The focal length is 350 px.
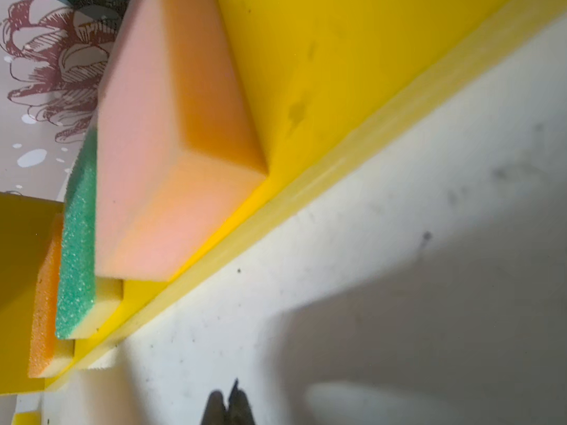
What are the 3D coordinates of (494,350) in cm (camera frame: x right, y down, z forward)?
(3.6, 2.3, 6.9)

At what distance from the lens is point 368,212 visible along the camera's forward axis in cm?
9.2

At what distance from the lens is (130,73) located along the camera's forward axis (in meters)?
0.12

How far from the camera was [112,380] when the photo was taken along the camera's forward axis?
18.6 cm

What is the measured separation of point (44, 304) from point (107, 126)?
200mm

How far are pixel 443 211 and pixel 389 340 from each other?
2.9cm

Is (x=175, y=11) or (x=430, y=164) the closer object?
(x=430, y=164)

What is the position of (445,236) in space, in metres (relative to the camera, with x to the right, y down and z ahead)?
(0.032, 0.004, 0.078)

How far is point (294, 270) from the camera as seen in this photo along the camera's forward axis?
0.11 meters

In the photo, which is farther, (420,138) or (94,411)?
(94,411)

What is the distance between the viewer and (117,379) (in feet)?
0.62

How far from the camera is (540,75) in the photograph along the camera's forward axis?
0.07m

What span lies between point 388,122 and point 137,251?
8.7 centimetres

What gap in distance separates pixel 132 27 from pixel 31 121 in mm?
429

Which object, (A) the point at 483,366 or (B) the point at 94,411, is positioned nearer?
(A) the point at 483,366

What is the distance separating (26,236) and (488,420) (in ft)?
1.39

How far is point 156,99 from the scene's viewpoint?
0.338 feet

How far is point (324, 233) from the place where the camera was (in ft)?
0.33

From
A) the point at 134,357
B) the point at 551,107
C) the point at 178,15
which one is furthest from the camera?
the point at 134,357

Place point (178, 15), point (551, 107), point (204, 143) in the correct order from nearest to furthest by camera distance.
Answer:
point (551, 107) < point (204, 143) < point (178, 15)

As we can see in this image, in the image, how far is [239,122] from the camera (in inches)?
4.22

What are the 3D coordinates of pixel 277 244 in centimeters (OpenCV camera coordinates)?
(-0.3, 0.9, 11.4)

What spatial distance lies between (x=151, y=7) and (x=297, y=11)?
0.05 metres
